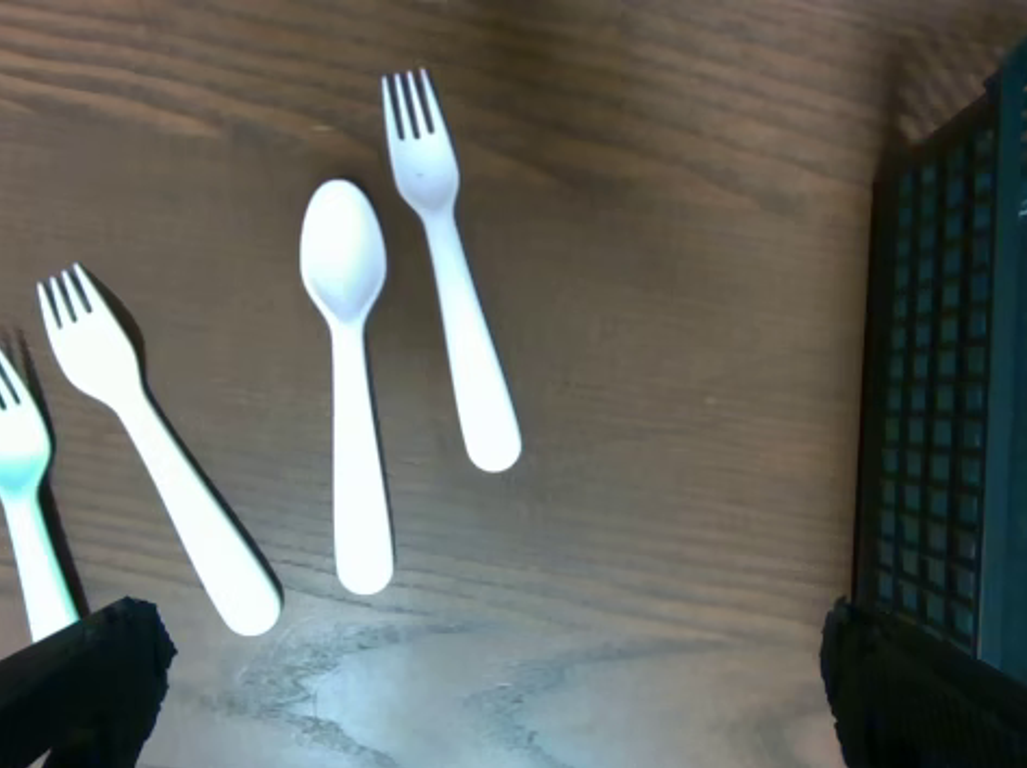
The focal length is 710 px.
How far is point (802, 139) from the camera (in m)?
0.30
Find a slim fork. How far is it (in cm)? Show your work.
Position in the image: (417, 133)
Opposite edges: (401, 75), (500, 468)
Apparent size = √((500 - 401)² + (468 - 75)²) = 405 px
True size ≈ 16.4 cm
Depth = focal length · true size / apparent size = 710 · 16.4 / 405 = 28.8 cm
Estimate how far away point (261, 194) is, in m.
0.28
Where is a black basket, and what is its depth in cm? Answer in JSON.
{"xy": [971, 506], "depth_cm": 22.5}
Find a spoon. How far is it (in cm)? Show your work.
Position in the image: (339, 241)
Opposite edges: (341, 180), (350, 590)
Apparent size = √((350 - 341)² + (590 - 180)²) = 410 px
True size ≈ 16.1 cm
Depth = focal length · true size / apparent size = 710 · 16.1 / 410 = 27.9 cm
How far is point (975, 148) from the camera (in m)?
0.23
